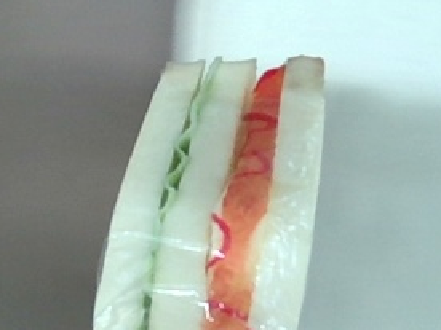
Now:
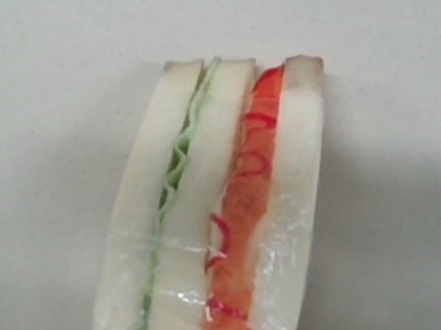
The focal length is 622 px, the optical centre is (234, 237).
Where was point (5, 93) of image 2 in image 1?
out of view
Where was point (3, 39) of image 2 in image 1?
out of view
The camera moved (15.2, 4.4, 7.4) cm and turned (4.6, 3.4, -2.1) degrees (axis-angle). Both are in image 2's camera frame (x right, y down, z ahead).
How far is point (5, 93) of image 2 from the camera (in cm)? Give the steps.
In image 1: out of view, so can't triangulate
Depth ≈ 19.7 cm
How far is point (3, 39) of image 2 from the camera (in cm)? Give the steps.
In image 1: out of view, so can't triangulate
Depth ≈ 19.2 cm
